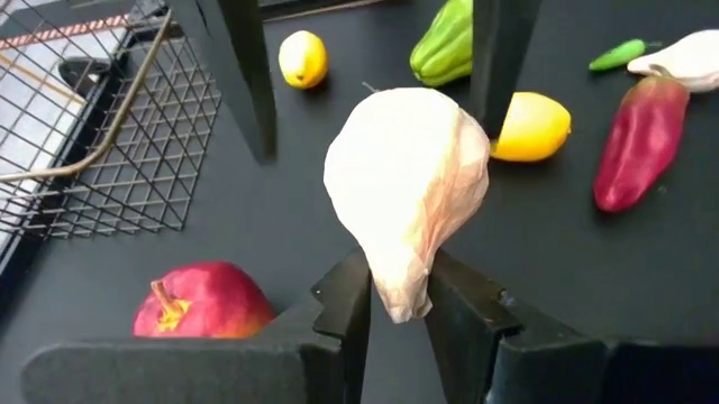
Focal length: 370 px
(1) In which direction, leftward or rightward from the camera, would a sideways sweep of the white garlic bulb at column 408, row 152 bring it into contact with the red pepper at column 647, row 125?
Solution: rightward
(2) Which of the lemon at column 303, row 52 or the red pepper at column 647, row 125 has the larger y coordinate if y increases downward in the image?
Solution: the red pepper
(3) Suppose the image were accidentally flipped horizontally. Would the lemon then show up to the right or left of the red pepper at column 647, row 125?
Solution: right
(4) For a grab at the centre of this view, which way should the robot correct to get the red apple, left or right?
Solution: left
(5) Would the white garlic bulb take up more of the picture if it were relocated to the lemon's position?
Solution: no
(6) With one ping from a sonar on the camera, would it pick up the echo off the red pepper at column 647, row 125 after the one off the white garlic bulb?
Solution: yes
